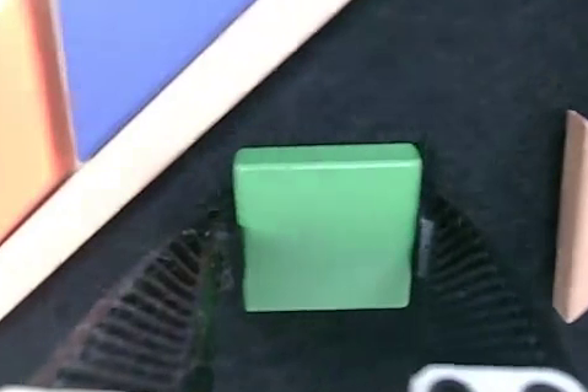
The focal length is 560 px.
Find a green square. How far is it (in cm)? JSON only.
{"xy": [325, 211], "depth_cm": 12.6}
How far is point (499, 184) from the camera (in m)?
0.139
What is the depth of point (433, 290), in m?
0.100
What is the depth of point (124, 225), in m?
0.141
